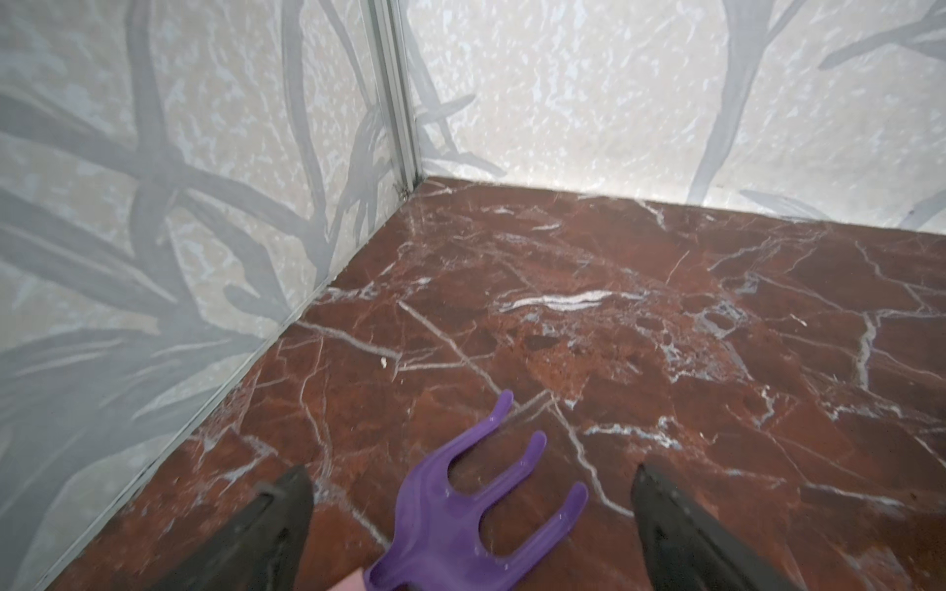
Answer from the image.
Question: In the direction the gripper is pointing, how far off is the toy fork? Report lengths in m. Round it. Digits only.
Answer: 0.03

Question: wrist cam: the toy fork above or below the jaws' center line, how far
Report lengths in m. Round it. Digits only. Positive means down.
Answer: 0.09

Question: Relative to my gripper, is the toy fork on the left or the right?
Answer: left

